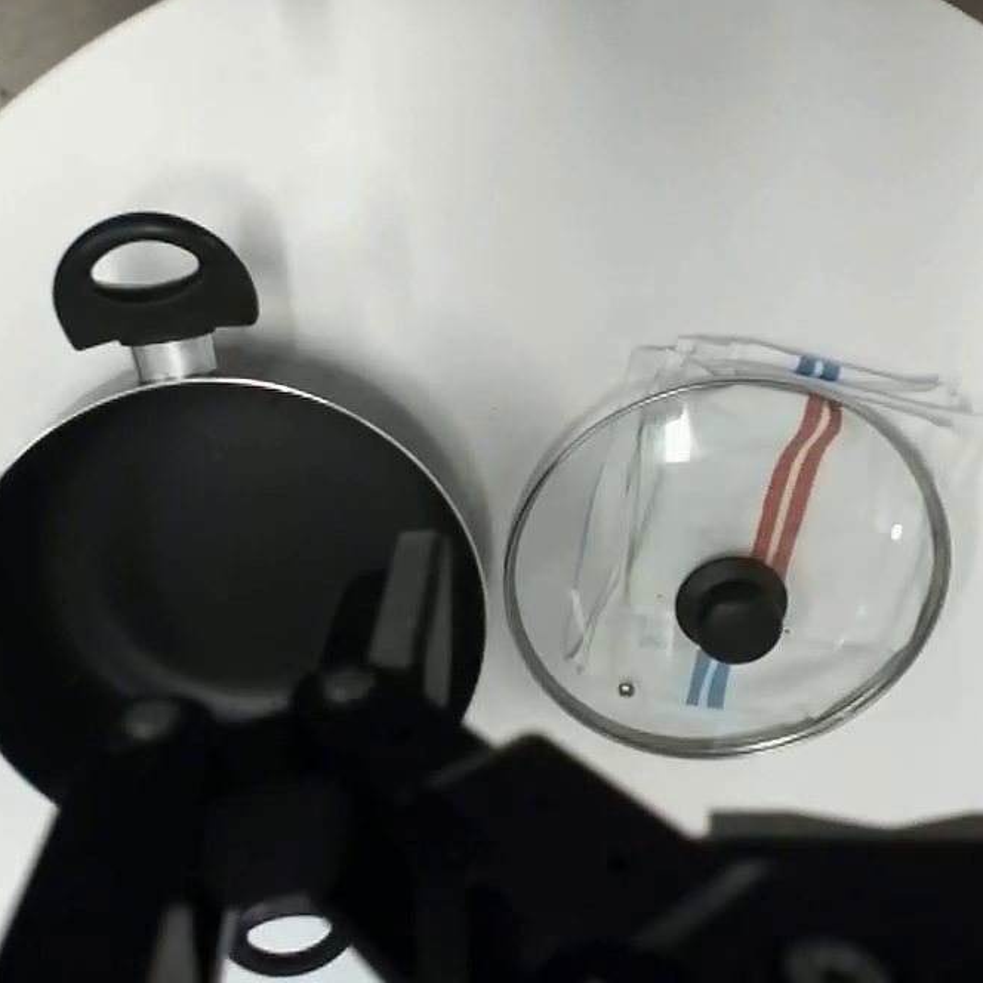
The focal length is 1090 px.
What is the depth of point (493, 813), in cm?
9.0
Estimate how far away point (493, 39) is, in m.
0.54
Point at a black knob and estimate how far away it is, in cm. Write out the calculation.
Location: (740, 619)
Edge pixels: (675, 610), (786, 610)
Apparent size = 786 - 675 = 111 px
True size: about 6.0 cm
Depth = focal length * true size / apparent size = 1090 * 6.0 / 111 = 58.9 cm
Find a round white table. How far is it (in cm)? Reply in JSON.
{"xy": [626, 138], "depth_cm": 55.7}
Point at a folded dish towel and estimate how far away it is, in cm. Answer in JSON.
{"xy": [878, 381], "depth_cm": 60.8}
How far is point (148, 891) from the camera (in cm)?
8.6
